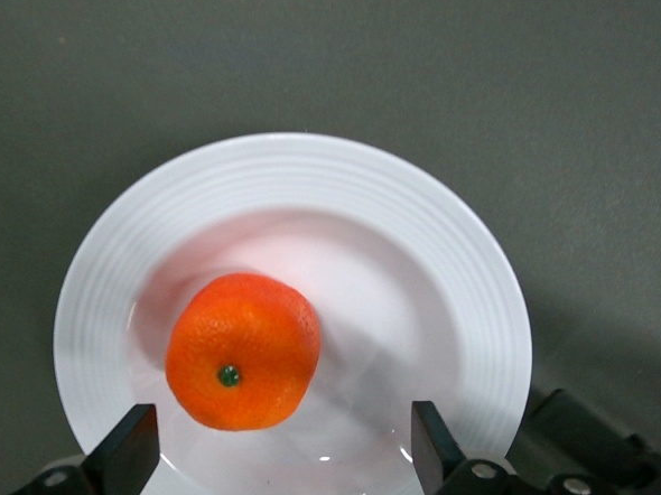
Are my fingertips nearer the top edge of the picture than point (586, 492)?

yes

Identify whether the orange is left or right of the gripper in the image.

left

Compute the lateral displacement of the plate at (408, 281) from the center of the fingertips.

5.4 centimetres to the right

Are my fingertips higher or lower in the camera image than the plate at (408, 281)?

lower

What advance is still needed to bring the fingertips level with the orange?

~1.2 centimetres

